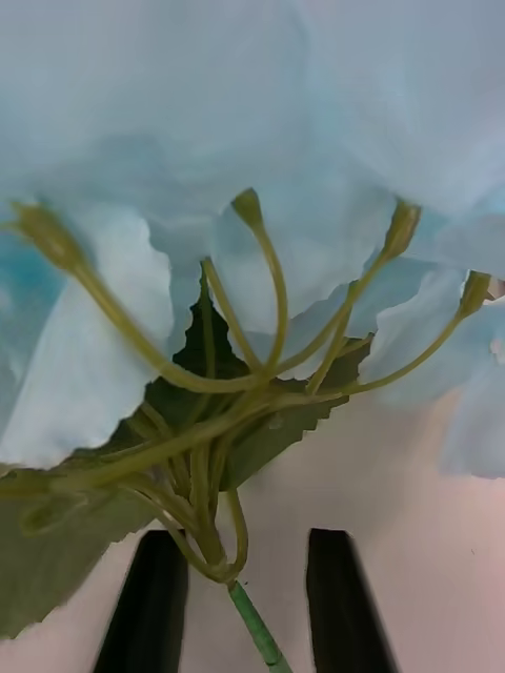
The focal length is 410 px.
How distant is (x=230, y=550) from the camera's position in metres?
0.114

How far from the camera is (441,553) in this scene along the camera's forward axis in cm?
12.9

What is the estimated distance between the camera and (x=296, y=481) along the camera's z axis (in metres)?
0.119

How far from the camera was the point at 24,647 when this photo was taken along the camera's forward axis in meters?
0.101

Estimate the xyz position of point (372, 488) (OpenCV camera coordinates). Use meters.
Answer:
(0.037, 0.046, 0.125)

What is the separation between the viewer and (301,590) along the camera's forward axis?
0.118m

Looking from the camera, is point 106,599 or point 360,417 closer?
point 106,599

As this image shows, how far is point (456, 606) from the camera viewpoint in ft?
0.426

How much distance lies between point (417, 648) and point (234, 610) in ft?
0.199

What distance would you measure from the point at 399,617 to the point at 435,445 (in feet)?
0.175

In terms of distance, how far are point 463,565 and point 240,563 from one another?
0.243ft

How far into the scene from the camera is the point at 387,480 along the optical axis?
0.413ft

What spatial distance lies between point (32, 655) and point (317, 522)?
80 millimetres

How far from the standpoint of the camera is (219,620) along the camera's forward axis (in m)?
0.112

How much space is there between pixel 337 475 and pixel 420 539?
0.036 meters

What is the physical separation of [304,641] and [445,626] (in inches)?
1.87

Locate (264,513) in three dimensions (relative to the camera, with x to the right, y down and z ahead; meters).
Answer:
(0.004, 0.050, 0.116)

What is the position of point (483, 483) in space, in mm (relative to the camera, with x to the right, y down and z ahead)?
(77, 48, 134)

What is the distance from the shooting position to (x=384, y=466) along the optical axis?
0.413 feet

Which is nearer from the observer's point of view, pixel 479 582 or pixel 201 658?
pixel 201 658

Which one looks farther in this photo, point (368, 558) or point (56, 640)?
point (368, 558)
